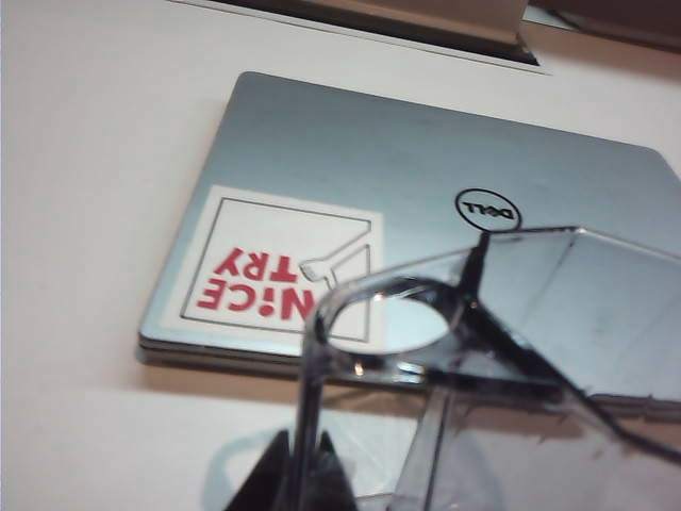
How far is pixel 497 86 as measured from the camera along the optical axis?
456 mm

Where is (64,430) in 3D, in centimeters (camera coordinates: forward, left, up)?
(17.2, 10.1, -6.2)

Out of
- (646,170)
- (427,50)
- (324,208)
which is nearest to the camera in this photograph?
(324,208)

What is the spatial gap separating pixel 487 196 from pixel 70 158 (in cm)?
24.0

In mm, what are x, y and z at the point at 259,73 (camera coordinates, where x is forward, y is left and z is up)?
(335, 63, 127)

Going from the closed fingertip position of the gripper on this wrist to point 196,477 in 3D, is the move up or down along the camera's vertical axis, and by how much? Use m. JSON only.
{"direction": "down", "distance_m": 0.039}

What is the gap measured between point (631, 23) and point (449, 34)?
26.1 centimetres

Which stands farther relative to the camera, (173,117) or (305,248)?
(173,117)

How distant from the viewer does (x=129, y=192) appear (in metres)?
0.261

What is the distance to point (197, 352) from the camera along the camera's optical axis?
0.617 feet

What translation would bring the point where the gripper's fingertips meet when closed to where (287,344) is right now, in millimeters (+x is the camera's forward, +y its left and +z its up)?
(97, 15, 3)

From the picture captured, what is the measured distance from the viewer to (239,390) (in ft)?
0.641

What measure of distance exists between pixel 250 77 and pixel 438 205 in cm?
16.1

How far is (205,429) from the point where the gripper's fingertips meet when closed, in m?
0.102

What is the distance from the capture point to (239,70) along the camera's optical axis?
1.246 feet

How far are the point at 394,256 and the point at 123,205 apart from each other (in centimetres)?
14.3

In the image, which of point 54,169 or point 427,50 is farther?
point 427,50

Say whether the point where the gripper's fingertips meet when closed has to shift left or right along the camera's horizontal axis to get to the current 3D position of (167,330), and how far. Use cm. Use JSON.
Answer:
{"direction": "left", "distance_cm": 6.0}

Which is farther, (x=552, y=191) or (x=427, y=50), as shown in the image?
(x=427, y=50)

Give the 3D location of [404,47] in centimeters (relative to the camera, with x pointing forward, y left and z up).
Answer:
(47.7, -5.4, 20.6)

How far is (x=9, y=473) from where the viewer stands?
159 millimetres

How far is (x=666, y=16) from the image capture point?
0.597 meters

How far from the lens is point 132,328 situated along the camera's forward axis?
205 millimetres

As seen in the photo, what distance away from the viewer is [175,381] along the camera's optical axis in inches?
7.59

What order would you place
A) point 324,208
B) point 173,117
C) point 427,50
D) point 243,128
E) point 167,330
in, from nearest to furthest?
point 167,330 → point 324,208 → point 243,128 → point 173,117 → point 427,50

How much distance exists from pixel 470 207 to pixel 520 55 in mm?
328

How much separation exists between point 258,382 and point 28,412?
82mm
